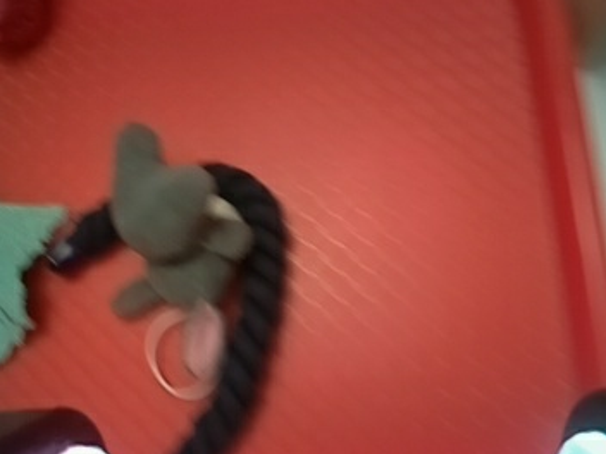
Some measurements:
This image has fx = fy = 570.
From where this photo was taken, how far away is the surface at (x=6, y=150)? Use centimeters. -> Somewhere near 29.4 cm.
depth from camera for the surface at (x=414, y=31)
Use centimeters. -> Looks like 29.2 cm.
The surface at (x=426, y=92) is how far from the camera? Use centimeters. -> Approximately 28.4 cm.
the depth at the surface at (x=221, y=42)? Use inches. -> About 11.7 in.
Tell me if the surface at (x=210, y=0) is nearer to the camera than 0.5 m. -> yes
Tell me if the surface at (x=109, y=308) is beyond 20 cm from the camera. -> yes
